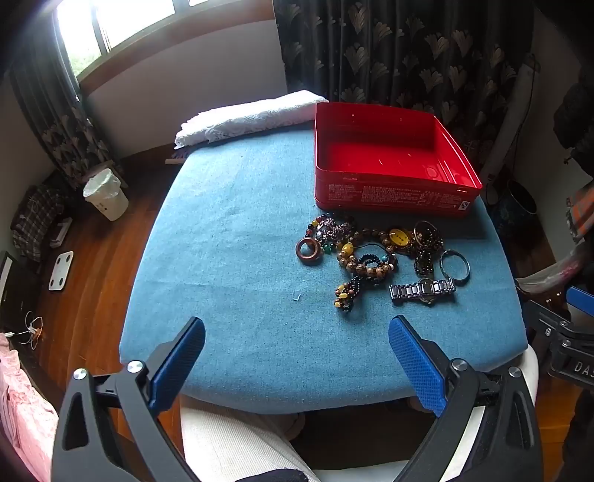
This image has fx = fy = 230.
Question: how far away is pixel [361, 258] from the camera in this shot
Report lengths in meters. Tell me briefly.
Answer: The distance from the camera to pixel [361, 258] is 0.267 m.

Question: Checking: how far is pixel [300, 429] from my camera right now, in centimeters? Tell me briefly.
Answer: Measured from the camera, pixel [300, 429] is 42.8 cm away.

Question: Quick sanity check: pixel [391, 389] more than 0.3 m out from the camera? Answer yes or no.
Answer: no

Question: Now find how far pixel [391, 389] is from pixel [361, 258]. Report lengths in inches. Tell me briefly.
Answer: The Euclidean distance from pixel [361, 258] to pixel [391, 389] measures 6.1 in.

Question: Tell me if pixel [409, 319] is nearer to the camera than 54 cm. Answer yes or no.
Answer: yes

